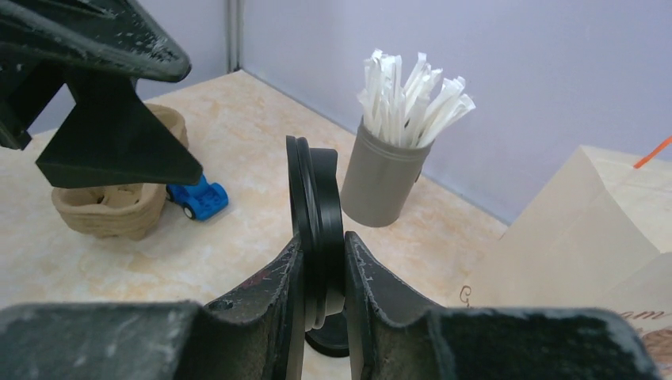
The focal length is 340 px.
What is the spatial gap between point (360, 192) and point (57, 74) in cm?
38.8

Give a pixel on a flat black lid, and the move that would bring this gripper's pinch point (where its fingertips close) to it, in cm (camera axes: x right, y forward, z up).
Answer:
[315,214], offset (-0.4, -1.8, 1.2)

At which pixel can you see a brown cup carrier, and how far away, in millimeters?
(115, 210), 380 millimeters

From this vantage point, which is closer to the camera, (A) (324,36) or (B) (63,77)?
(B) (63,77)

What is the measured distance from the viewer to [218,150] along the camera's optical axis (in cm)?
60.6

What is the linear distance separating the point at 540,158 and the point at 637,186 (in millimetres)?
323

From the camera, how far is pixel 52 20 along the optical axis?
0.116 m

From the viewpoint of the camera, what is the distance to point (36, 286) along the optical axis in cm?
38.2

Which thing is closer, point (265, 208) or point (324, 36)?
point (265, 208)

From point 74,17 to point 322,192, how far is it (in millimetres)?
110

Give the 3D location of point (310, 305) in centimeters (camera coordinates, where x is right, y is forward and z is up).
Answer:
(-1.0, 13.6, -4.5)

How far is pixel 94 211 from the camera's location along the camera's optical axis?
372 mm

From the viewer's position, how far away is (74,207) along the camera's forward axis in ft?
1.224

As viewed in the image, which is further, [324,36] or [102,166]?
[324,36]

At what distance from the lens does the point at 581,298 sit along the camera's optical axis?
0.260 metres

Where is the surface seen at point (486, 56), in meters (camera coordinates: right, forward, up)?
(0.235, 0.531, 0.212)

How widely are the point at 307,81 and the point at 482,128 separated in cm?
38.7

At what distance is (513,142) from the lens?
570mm

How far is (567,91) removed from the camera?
1.609ft
